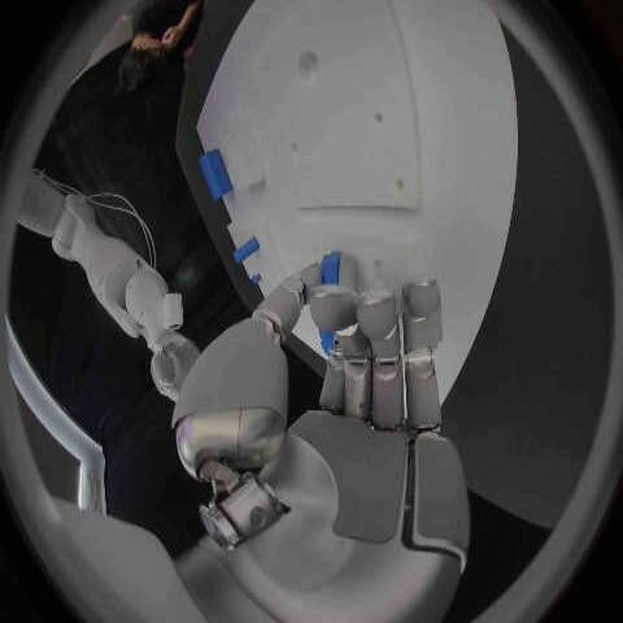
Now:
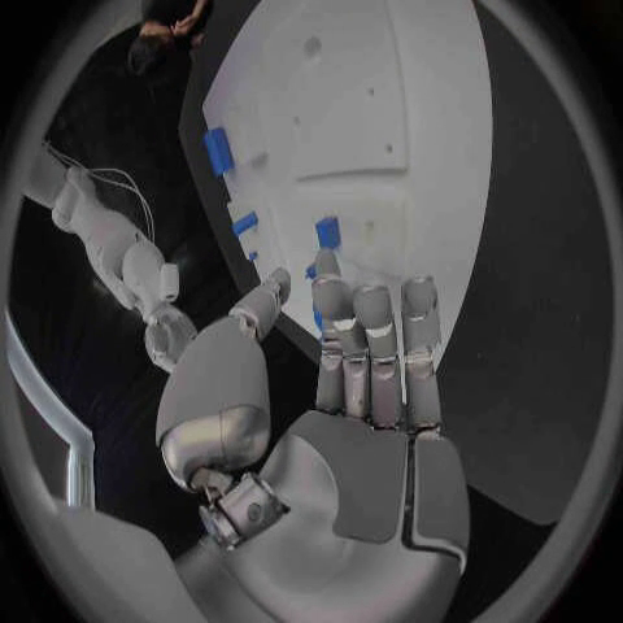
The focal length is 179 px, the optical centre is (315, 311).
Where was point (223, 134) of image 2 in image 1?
[220, 156]
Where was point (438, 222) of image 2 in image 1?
[452, 261]
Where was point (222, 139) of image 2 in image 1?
[219, 161]
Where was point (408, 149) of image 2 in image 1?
[421, 184]
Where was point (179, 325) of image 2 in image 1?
[184, 351]
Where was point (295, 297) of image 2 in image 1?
[301, 321]
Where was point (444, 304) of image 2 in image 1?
[455, 339]
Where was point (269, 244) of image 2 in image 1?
[272, 271]
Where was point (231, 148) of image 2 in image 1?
[229, 172]
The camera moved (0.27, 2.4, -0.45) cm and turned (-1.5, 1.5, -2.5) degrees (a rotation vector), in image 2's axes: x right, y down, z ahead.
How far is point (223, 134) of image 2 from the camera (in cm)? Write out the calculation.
Match in image 1: (220, 156)
Lens distortion: too large to triangulate
Depth: about 19.8 cm
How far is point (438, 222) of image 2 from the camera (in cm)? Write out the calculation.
Match in image 1: (452, 261)
Lens distortion: too large to triangulate
Depth: about 9.7 cm
